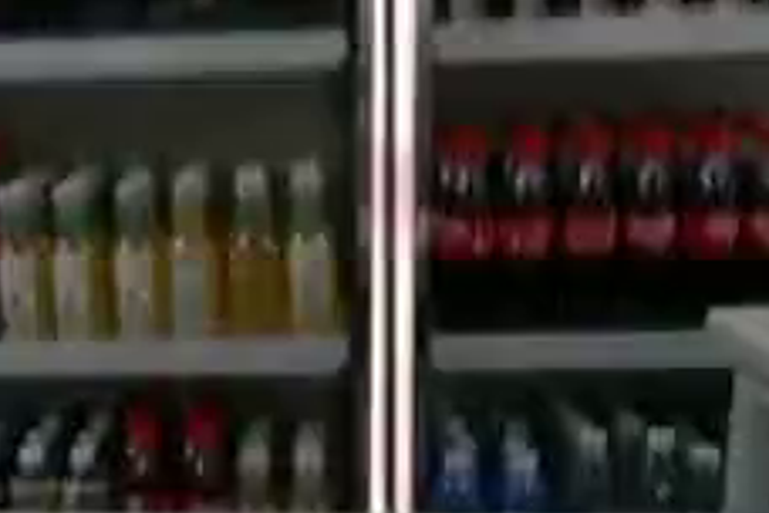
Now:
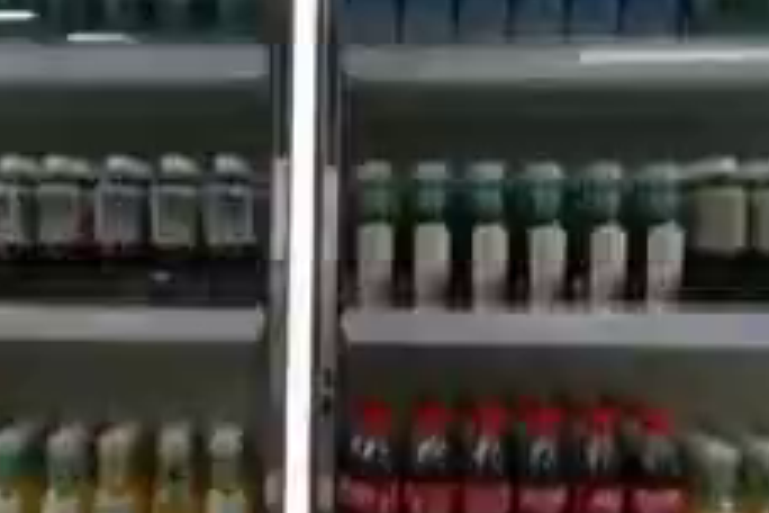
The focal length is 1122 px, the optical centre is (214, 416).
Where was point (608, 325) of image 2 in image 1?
[733, 29]
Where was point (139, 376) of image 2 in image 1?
[211, 112]
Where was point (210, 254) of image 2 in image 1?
out of view
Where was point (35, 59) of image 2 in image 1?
out of view
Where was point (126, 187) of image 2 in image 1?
out of view
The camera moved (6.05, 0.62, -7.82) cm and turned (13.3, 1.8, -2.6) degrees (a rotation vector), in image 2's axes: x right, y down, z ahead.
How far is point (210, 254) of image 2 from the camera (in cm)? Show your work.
Same point in image 1: out of view, so can't triangulate
Depth ≈ 150.7 cm
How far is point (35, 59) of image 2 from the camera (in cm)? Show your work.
Same point in image 1: out of view, so can't triangulate
Depth ≈ 148.5 cm
